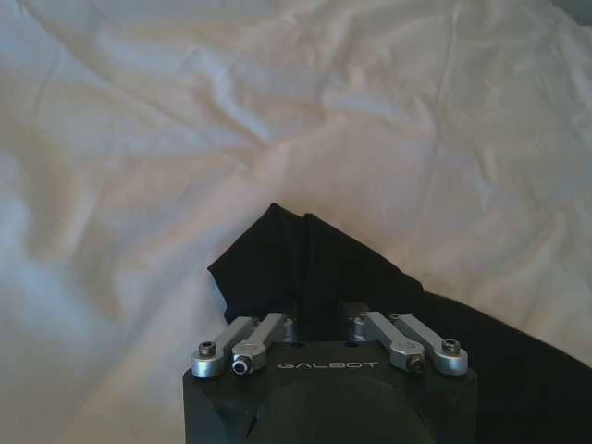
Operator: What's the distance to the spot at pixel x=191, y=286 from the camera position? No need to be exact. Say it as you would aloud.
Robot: Two hundred eleven millimetres
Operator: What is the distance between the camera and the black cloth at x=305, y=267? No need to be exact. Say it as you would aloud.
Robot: Two hundred forty-three millimetres
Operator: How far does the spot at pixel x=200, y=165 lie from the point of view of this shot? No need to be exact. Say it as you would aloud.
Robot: Two hundred forty-five millimetres
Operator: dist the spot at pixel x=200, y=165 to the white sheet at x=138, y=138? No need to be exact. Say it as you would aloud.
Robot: Forty-one millimetres
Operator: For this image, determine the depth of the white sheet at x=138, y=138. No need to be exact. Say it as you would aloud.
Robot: Two hundred thirty-one millimetres
